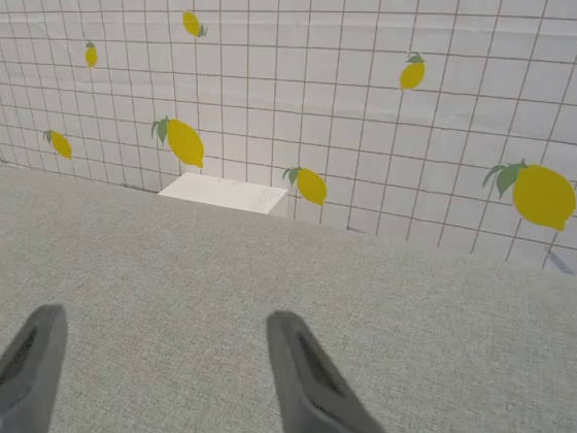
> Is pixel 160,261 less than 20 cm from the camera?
No.
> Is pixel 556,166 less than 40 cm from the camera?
No.
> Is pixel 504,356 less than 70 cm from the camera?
Yes.
